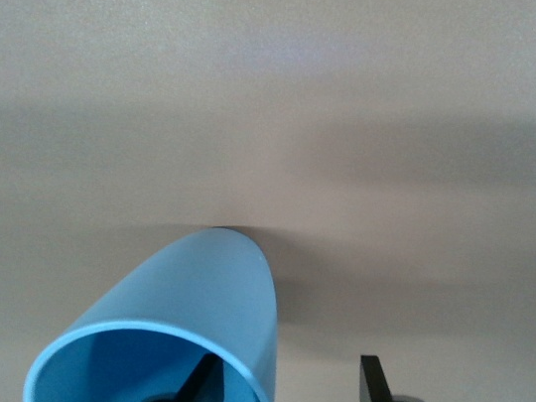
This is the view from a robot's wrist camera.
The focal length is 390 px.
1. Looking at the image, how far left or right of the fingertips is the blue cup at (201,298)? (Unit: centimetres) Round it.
3 left
